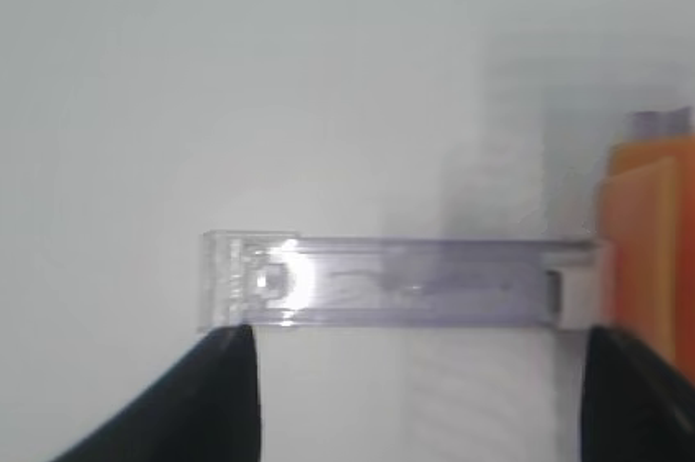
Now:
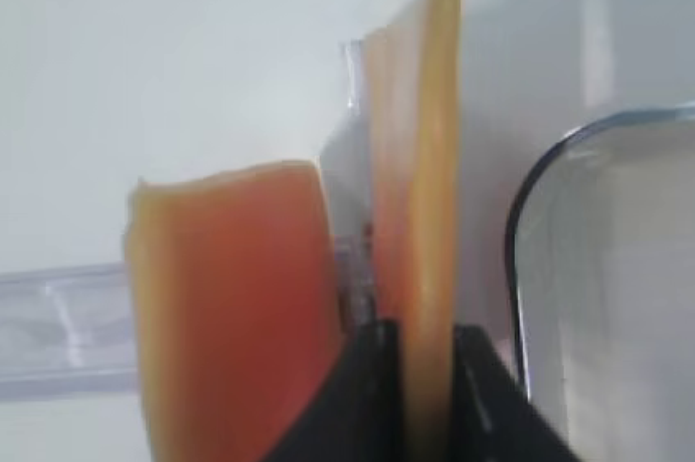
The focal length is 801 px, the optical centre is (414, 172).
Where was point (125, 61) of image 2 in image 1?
[483, 101]
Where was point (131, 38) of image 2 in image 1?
[490, 87]
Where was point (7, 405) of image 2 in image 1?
[347, 333]
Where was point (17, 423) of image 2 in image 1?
[352, 347]
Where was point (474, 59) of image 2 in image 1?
out of view
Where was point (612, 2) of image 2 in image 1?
out of view
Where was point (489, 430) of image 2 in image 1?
on the gripper
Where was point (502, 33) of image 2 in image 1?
out of view
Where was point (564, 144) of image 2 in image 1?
out of view
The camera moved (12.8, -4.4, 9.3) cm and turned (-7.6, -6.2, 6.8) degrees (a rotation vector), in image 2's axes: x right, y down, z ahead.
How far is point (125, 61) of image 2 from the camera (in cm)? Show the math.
Match in image 1: (483, 101)
Lens distortion: small
Without the rotation = (483, 101) rotated by (7.6, 6.2, -6.8) degrees = (558, -23)
Parallax in x = 558 - 125 = 433 px
Pixels from centre = 558 - 414 = 144 px
Depth = (focal length × move right - pixels from centre × move ahead) / parallax = (801 × 12.8 - 144 × 9.3) / 433 = (10252.8 - 1339.2) / 433 = 8913.6 / 433 = 20.6 cm
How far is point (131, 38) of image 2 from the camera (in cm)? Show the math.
Match in image 1: (490, 87)
Lens distortion: small
Without the rotation = (490, 87) rotated by (7.6, 6.2, -6.8) degrees = (564, -39)
Parallax in x = 564 - 131 = 433 px
Pixels from centre = 564 - 414 = 150 px
Depth = (focal length × move right - pixels from centre × move ahead) / parallax = (801 × 12.8 - 150 × 9.3) / 433 = (10252.8 - 1395) / 433 = 8857.8 / 433 = 20.5 cm
